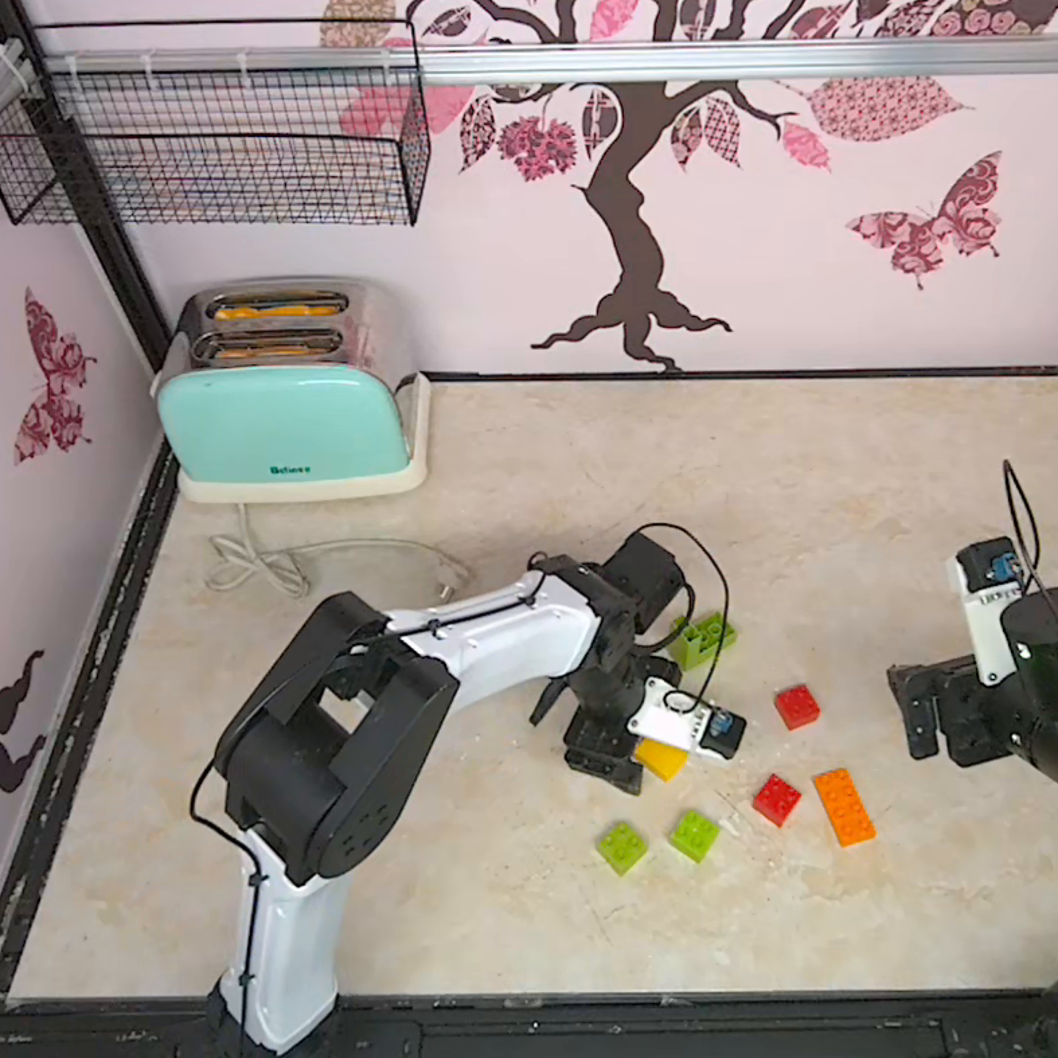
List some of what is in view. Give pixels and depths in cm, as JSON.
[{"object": "long green lego brick", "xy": [698, 647], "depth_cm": 95.6}, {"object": "green lego brick", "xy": [693, 836], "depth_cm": 85.6}, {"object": "orange lego brick", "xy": [850, 820], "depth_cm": 87.4}, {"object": "mint green toaster", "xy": [264, 377], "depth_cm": 100.6}, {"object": "green lego brick", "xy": [623, 847], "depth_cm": 85.3}, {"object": "red lego brick", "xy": [777, 800], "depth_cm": 87.2}]
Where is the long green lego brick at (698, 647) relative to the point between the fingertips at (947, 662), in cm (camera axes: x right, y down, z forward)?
-17.2, 2.5, 19.8
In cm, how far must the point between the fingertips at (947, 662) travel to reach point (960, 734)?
10.7
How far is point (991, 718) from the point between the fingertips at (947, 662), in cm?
11.5
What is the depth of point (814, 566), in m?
1.06
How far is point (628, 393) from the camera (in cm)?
122.8
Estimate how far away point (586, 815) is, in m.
0.89
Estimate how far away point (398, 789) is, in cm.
53.5
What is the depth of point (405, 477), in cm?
110.0
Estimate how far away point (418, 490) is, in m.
1.11
